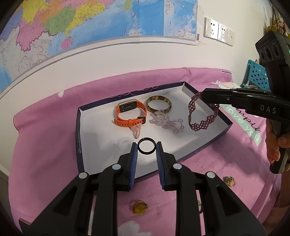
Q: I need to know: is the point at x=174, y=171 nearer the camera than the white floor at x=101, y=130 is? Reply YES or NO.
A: YES
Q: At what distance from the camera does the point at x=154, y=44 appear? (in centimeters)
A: 28.1
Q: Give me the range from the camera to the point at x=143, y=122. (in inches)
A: 8.8
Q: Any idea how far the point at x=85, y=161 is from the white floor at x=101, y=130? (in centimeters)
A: 7.3
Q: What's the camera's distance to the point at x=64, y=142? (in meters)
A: 0.187
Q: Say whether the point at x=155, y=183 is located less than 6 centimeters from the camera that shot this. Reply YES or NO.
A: NO
